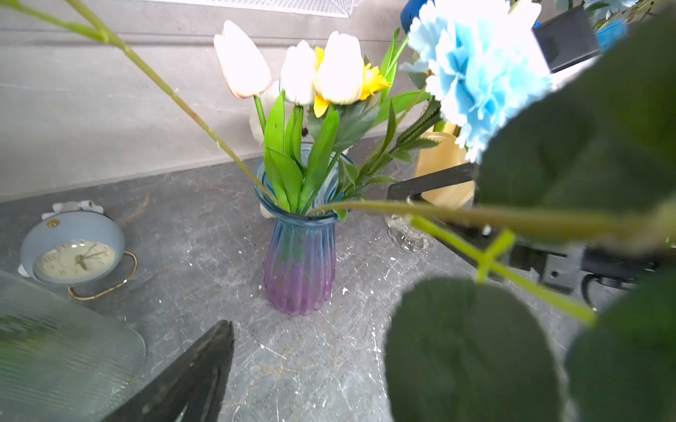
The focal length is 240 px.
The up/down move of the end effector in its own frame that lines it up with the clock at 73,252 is 9 cm down.
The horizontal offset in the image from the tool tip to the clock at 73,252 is 32 cm to the left.
